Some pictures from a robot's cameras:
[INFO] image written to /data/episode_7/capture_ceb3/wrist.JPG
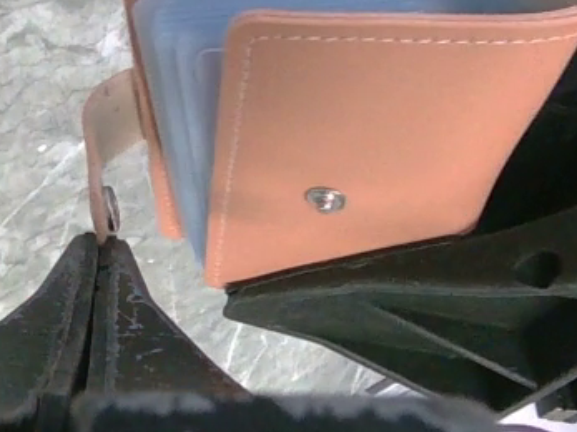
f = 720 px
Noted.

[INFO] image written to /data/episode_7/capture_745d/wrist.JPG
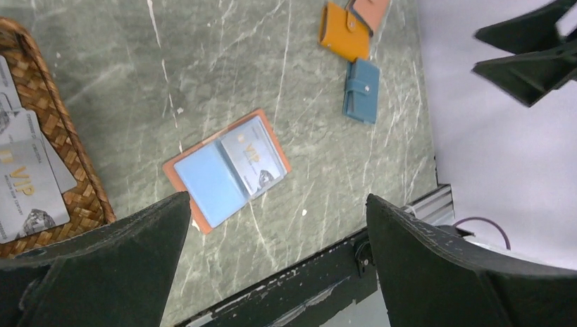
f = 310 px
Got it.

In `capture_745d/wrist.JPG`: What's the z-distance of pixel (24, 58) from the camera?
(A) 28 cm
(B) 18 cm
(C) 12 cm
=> A
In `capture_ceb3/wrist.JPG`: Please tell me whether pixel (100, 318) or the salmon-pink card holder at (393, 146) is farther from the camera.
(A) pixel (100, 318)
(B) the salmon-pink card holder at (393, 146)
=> B
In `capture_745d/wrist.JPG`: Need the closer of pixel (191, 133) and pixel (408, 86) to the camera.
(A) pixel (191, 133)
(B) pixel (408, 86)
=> A
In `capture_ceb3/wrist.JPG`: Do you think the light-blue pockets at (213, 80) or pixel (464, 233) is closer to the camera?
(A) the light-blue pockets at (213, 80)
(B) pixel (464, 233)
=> A
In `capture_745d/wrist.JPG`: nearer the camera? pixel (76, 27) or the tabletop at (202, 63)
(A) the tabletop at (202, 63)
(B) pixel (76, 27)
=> B
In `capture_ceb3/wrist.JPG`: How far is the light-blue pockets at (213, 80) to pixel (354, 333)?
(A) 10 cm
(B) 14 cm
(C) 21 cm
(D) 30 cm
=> A
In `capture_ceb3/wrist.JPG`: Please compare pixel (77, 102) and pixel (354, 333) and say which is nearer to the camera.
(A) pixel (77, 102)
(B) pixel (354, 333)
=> B
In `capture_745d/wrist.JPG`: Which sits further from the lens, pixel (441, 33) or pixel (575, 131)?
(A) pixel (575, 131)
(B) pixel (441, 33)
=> B
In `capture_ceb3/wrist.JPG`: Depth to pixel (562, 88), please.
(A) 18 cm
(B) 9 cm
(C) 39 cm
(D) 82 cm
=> A
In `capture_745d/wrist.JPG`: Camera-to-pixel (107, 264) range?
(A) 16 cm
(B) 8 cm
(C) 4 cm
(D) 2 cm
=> B
